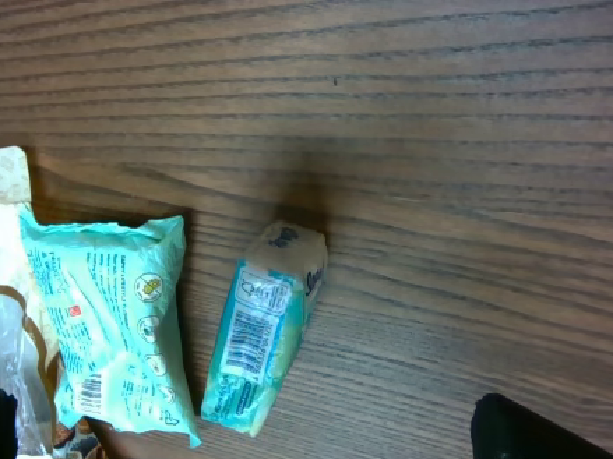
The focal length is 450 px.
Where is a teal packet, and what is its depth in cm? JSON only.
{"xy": [279, 274], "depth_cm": 14.9}
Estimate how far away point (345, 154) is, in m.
0.18
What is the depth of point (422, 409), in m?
0.21
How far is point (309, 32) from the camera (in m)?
0.17
